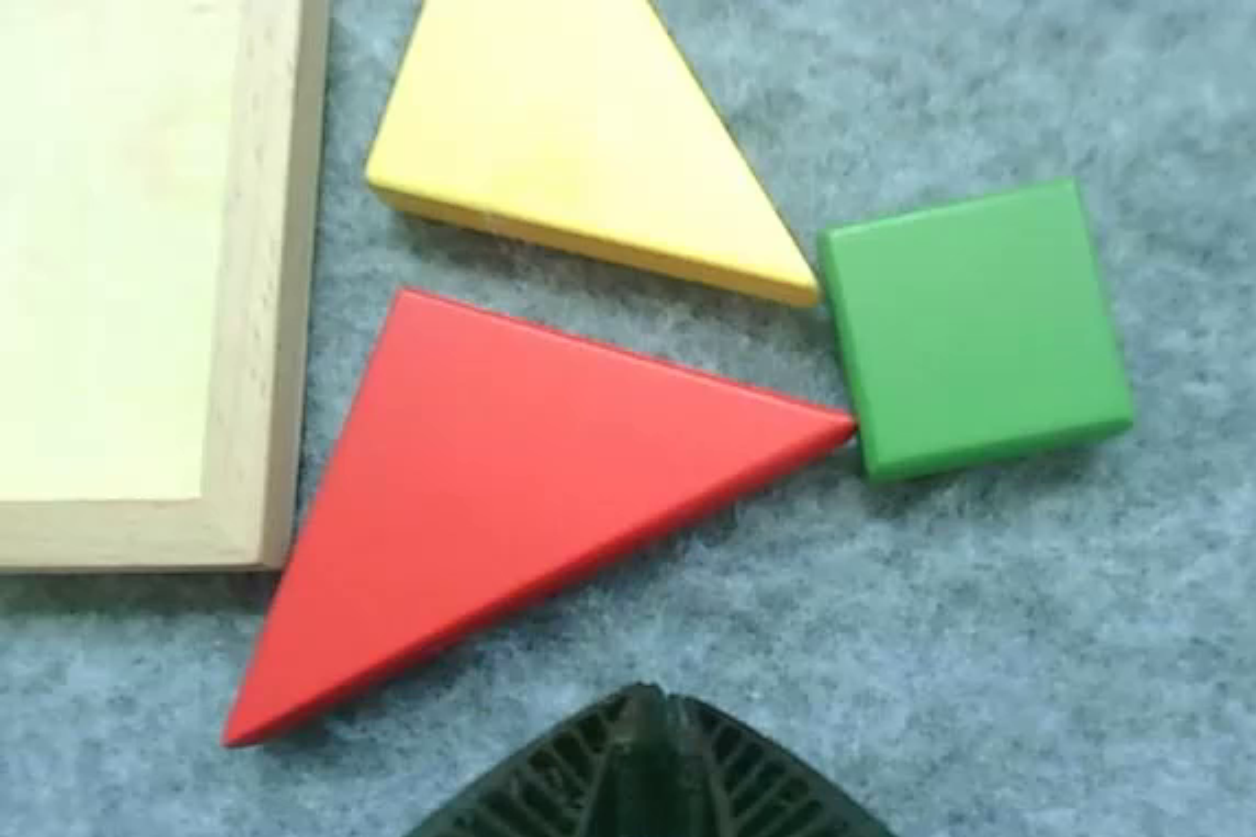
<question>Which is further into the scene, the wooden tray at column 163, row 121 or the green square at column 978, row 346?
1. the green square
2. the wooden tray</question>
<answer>2</answer>
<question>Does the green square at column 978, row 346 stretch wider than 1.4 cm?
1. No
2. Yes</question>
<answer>2</answer>
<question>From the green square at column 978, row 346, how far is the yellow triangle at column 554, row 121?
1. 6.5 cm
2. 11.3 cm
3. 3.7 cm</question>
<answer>1</answer>
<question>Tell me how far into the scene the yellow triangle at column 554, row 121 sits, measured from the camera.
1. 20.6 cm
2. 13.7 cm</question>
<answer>2</answer>
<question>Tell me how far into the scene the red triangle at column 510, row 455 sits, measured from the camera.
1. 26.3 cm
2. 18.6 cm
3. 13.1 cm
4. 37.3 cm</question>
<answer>3</answer>
